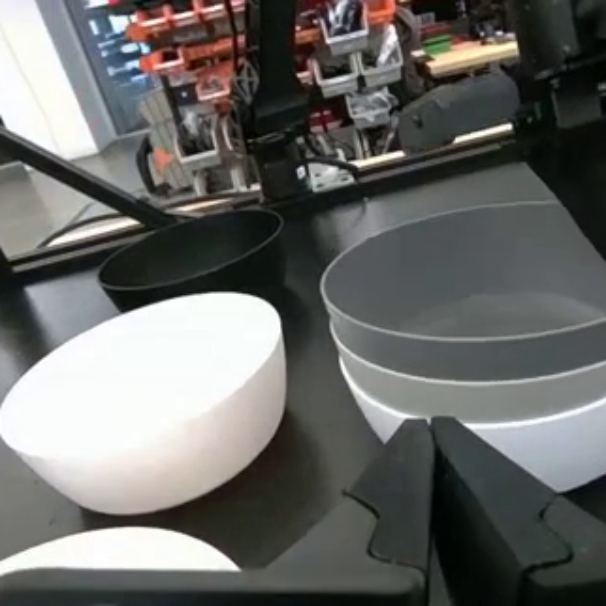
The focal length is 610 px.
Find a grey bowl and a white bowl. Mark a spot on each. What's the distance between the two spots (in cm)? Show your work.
Grey bowl: at (480, 296), depth ≈ 35.2 cm
White bowl: at (170, 428), depth ≈ 27.5 cm
Offset in the image plane ≈ 16.8 cm
Depth offset = 35.2 − 27.5 = 7.7 cm
Total distance = √(offset in the image plane² + depth offset²) = √(16.8² + 7.7²) = 18.5 cm
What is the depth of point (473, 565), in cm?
7.6
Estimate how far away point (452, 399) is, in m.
0.232
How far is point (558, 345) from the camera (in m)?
0.214
